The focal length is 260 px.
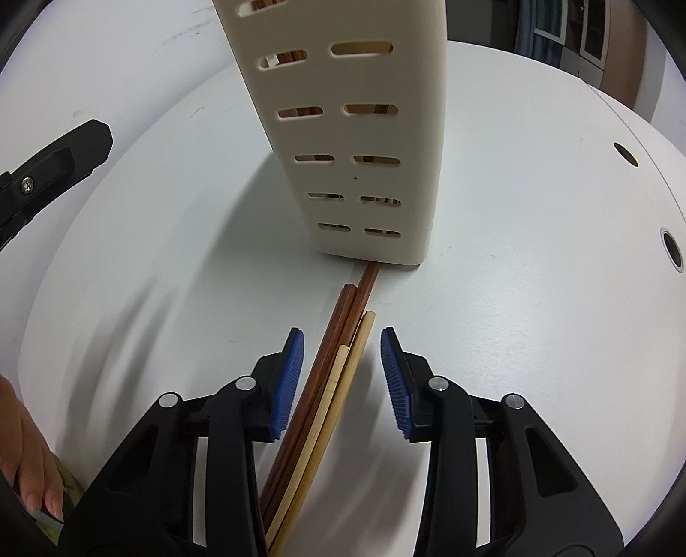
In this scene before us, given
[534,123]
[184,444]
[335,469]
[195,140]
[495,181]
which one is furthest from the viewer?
[195,140]

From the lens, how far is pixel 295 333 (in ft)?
0.36

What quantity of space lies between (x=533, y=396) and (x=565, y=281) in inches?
3.11

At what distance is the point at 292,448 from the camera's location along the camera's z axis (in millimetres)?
107

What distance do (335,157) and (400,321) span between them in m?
0.09

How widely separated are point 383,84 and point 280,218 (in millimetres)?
137

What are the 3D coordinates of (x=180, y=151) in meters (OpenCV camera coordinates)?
(-0.231, -0.174, 0.300)

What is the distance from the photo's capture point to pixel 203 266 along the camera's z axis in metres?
0.18

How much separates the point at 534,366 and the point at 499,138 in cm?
21.4

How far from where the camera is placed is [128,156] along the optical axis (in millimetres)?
381

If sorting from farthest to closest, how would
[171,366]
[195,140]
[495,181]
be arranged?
1. [195,140]
2. [495,181]
3. [171,366]

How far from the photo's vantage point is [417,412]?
0.07 m

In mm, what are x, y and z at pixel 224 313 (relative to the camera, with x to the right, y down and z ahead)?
(-73, 26, 154)

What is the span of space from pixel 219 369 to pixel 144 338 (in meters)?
0.08

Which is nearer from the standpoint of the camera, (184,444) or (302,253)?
(184,444)

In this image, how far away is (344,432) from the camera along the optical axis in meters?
0.11

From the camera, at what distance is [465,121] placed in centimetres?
22.4

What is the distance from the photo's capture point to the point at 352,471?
0.10 m

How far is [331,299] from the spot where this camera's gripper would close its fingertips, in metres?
0.03

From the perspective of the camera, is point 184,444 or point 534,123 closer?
point 184,444

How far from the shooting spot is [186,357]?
142 mm

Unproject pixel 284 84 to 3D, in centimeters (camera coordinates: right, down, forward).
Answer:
(-1.8, -5.9, 6.7)

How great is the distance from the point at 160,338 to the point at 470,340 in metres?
0.20

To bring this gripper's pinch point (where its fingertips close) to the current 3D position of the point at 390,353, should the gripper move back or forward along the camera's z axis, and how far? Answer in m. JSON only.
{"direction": "back", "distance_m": 0.032}

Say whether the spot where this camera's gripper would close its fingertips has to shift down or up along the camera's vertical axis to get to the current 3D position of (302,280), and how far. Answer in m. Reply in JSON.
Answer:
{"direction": "up", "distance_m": 0.031}

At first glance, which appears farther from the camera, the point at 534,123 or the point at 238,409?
the point at 534,123

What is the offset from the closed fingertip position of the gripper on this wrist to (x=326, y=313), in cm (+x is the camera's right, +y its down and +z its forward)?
(-0.9, -1.4, 1.4)
